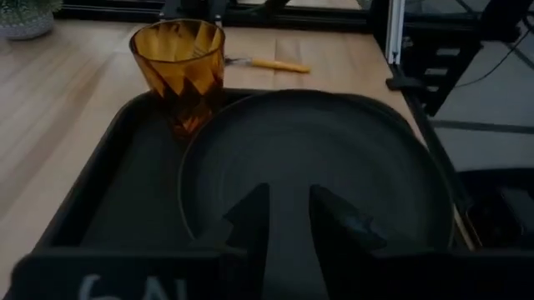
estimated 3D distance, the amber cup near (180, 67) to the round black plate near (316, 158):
169 millimetres
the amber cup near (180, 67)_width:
77 millimetres
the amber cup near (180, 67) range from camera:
237 millimetres
